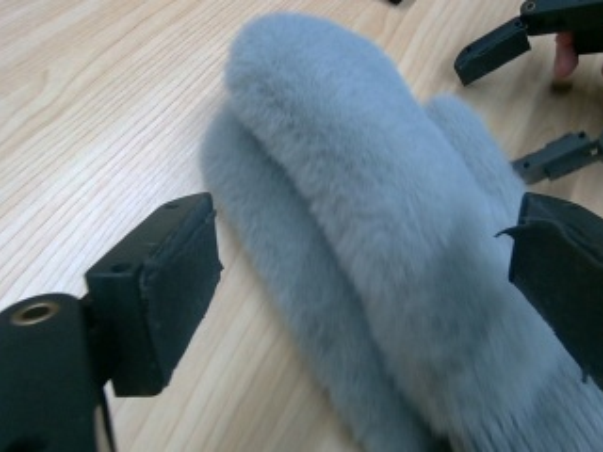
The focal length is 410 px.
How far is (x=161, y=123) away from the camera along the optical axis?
0.669 ft

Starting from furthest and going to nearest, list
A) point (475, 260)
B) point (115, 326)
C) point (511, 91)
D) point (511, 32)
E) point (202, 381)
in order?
1. point (511, 91)
2. point (511, 32)
3. point (202, 381)
4. point (475, 260)
5. point (115, 326)

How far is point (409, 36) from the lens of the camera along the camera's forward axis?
0.847 feet

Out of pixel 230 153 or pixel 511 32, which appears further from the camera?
pixel 511 32

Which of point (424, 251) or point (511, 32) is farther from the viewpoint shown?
point (511, 32)

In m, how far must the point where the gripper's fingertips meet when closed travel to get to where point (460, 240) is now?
0.044

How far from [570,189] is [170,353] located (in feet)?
0.765

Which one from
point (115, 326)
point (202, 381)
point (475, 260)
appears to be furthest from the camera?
point (202, 381)

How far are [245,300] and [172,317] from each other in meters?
0.091

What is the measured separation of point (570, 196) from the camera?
220 mm

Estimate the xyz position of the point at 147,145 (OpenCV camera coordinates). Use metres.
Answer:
(-0.071, -0.037, 0.198)

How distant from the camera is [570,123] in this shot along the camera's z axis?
9.66 inches

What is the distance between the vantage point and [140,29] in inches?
8.97

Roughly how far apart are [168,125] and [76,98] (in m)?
0.045

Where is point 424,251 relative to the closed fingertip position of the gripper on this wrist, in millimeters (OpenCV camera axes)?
(23, 7, 29)

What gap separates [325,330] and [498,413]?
0.069 meters

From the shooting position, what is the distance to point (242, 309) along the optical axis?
0.558 ft

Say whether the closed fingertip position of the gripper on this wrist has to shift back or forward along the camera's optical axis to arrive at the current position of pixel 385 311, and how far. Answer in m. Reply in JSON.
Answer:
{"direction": "forward", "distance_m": 0.033}

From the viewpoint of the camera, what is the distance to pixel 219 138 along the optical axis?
19.2 centimetres

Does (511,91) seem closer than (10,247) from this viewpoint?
No

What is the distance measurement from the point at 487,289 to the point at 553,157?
95 millimetres

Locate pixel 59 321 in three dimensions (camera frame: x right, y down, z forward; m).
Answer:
(-0.039, 0.015, 0.069)

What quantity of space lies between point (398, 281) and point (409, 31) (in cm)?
19.3

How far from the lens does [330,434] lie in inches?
6.08

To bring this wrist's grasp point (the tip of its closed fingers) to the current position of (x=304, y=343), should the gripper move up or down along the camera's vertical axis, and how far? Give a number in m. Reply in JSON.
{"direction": "down", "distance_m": 0.045}

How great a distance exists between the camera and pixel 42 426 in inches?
1.99

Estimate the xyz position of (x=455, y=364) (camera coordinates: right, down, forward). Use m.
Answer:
(0.053, 0.048, 0.136)
